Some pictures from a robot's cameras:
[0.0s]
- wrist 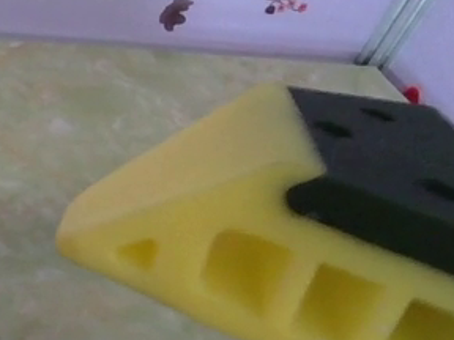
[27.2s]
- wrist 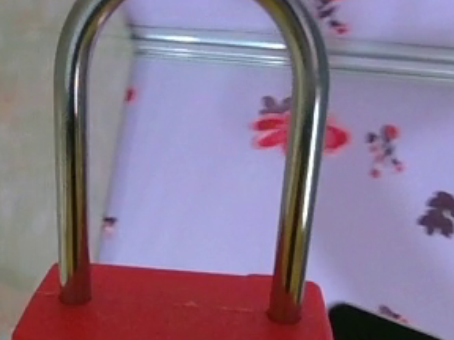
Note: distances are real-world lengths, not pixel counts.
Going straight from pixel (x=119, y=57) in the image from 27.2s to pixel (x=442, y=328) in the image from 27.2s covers 0.479 meters.
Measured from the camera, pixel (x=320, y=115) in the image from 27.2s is 0.073 meters away.
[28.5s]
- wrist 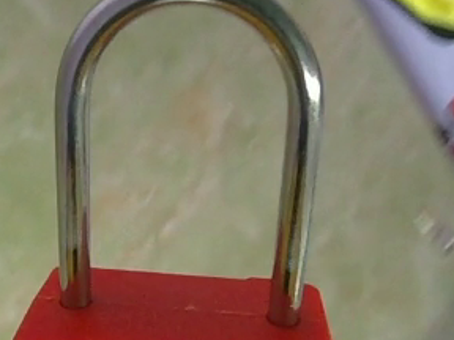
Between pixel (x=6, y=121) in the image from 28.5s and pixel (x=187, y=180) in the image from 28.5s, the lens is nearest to pixel (x=6, y=121) in the image from 28.5s.
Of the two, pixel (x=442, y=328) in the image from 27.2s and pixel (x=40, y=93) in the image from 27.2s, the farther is pixel (x=442, y=328) in the image from 27.2s.
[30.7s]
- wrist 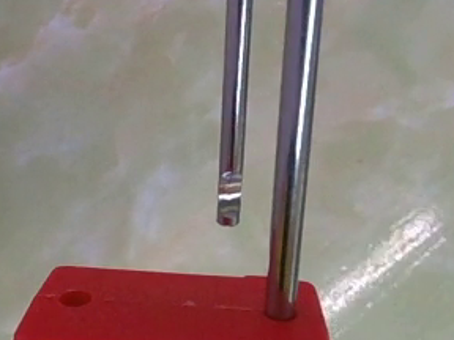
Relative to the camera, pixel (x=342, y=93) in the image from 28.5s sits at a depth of 0.610 meters.
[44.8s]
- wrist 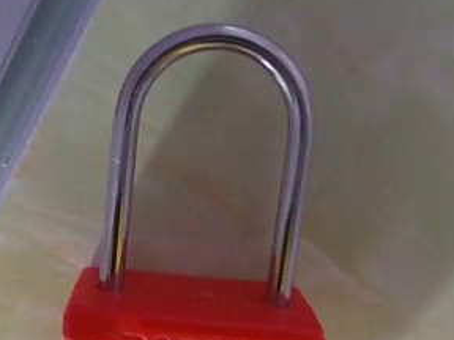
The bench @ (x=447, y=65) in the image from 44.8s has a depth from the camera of 0.106 meters.
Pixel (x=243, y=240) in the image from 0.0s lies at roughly 0.079 meters from the camera.
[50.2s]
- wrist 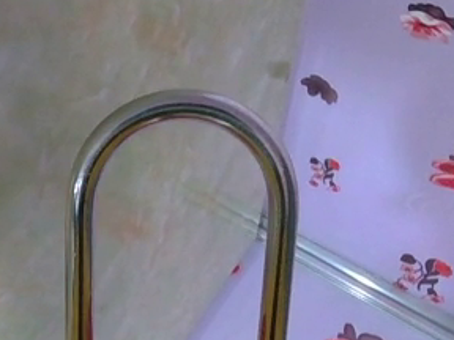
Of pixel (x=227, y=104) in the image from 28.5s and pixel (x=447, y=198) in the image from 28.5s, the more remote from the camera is pixel (x=447, y=198) in the image from 28.5s.
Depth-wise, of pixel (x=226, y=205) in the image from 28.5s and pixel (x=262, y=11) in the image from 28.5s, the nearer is pixel (x=262, y=11) in the image from 28.5s.
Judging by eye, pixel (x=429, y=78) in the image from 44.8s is 0.107 meters from the camera.
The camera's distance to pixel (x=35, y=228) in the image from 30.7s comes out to 0.165 meters.
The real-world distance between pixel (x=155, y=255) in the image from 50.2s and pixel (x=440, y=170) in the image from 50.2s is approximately 0.327 meters.
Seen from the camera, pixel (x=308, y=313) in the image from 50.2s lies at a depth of 0.875 meters.
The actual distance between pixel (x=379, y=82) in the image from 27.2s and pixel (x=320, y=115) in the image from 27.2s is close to 0.756 meters.
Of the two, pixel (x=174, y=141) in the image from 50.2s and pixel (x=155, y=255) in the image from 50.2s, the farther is pixel (x=155, y=255) in the image from 50.2s.
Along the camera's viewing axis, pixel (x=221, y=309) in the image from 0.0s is 0.076 meters out.
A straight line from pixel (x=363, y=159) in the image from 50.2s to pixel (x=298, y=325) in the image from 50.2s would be 0.280 meters long.
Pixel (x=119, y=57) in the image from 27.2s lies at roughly 0.711 meters from the camera.
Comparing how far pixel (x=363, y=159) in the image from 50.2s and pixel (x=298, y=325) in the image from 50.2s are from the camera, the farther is pixel (x=298, y=325) in the image from 50.2s.
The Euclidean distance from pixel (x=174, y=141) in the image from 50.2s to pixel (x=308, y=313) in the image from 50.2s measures 0.533 meters.
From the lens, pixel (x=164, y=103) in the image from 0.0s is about 0.561 meters away.
